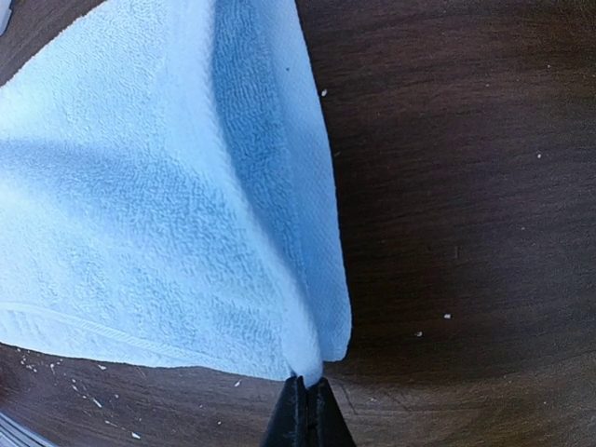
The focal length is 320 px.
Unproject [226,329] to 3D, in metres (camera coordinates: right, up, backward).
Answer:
(-0.028, -0.040, -0.110)

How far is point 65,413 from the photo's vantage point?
0.168 metres

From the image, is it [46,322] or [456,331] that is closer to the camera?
[456,331]

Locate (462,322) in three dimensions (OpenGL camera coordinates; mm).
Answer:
(56, -35, -97)

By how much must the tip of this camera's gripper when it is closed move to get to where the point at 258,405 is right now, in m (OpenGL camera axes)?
(-0.021, -0.025, -0.029)

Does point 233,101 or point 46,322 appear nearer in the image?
point 233,101

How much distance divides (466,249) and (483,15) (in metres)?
0.081

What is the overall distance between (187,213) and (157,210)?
0.041ft

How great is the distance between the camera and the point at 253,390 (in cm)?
12.0

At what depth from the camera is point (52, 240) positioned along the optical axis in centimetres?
12.1

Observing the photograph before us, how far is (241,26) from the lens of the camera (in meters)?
0.091

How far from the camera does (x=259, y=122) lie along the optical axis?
0.095 meters

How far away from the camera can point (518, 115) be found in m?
0.083

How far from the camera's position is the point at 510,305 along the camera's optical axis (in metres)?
0.093

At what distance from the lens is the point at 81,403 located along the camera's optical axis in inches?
6.18

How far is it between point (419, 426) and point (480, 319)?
0.180ft

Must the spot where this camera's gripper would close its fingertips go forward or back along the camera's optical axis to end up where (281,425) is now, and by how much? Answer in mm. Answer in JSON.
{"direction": "back", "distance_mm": 27}

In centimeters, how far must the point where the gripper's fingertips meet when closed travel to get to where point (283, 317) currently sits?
2.6

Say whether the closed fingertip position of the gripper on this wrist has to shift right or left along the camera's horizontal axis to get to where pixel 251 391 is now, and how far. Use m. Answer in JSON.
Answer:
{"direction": "left", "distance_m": 0.023}

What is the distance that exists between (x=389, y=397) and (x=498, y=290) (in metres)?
0.058

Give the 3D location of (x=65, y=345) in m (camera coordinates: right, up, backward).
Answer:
(-0.140, -0.073, -0.140)

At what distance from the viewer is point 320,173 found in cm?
9.7

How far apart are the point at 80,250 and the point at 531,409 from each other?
21.3cm

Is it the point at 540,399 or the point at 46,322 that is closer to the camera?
the point at 540,399

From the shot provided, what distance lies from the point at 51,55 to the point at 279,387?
7.40 inches
